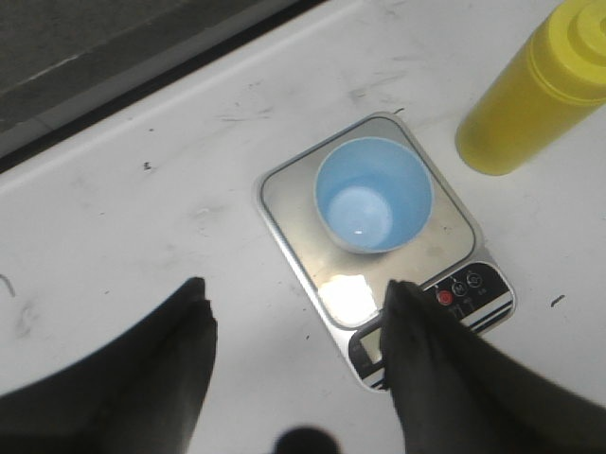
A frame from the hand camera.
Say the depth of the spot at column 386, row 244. Somewhere near 351 mm.
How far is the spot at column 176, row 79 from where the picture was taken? I'd say 445 mm.
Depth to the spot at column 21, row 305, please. 391 mm from the camera.
